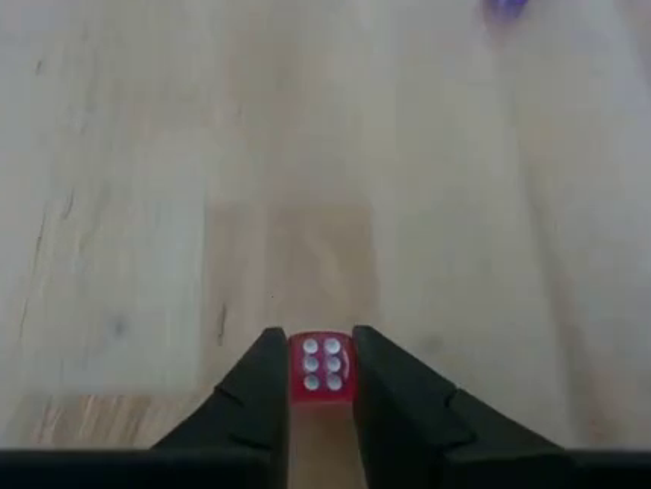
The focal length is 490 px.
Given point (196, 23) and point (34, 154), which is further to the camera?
point (196, 23)

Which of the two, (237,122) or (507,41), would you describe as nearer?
(237,122)

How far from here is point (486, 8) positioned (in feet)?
0.544

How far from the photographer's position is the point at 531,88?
6.12 inches

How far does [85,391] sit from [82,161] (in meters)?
0.061

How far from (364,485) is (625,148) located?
120 millimetres

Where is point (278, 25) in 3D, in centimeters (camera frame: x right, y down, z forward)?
(-1.5, -6.8, 15.3)

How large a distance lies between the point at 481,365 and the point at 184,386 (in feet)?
0.231

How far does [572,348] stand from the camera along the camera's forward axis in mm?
125

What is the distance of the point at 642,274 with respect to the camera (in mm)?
136

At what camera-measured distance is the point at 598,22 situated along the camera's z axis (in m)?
0.169

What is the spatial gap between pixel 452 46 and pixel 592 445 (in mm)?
117

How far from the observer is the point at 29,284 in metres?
0.113

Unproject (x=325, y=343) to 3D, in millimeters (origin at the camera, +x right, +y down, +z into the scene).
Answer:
(0, 21, 102)

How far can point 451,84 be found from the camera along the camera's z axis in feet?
0.500

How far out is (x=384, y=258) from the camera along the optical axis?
0.420 ft
